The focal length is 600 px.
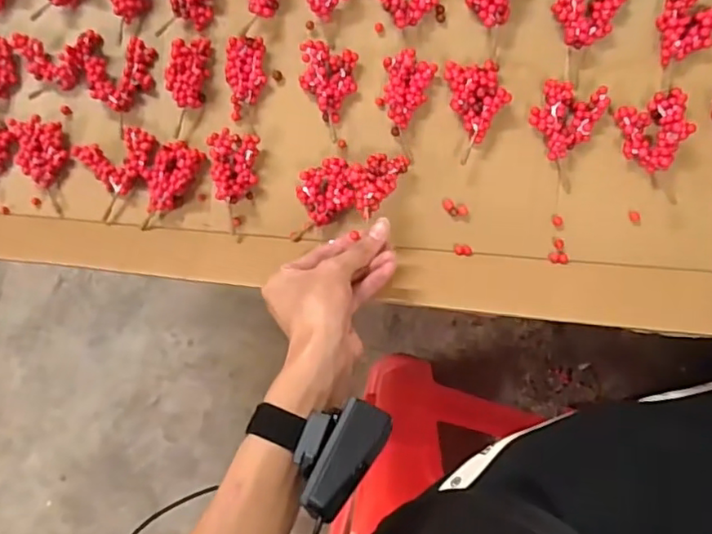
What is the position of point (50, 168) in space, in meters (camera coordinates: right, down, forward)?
(-0.286, -0.092, 0.563)

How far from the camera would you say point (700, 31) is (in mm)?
478

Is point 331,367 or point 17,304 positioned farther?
point 17,304

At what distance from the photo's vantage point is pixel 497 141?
1.685 feet

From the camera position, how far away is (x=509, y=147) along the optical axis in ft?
1.683

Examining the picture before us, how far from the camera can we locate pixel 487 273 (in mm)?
514

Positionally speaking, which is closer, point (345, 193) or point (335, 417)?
point (335, 417)

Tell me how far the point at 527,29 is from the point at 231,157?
276 mm

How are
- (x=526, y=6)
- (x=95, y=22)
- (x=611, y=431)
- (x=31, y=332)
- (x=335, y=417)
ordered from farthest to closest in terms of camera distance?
(x=31, y=332) > (x=95, y=22) > (x=526, y=6) > (x=611, y=431) > (x=335, y=417)

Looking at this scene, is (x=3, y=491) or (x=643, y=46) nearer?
(x=643, y=46)

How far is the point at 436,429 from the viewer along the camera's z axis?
0.759 metres

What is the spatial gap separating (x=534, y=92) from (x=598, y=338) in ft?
1.916

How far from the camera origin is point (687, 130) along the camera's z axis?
0.465 m

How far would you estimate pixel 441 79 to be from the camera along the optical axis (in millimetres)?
519

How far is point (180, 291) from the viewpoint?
107.8cm

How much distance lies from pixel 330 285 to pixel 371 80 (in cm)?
20.9

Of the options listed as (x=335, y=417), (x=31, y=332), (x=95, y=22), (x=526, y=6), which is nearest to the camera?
(x=335, y=417)

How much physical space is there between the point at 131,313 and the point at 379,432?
2.709 feet

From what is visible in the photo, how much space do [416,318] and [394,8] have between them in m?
0.588

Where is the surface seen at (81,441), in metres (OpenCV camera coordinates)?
(-0.509, 0.323, 1.116)

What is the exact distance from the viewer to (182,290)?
1077 millimetres

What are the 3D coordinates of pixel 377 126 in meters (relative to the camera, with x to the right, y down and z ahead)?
(0.019, -0.123, 0.524)

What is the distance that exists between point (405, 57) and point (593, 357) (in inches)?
26.24
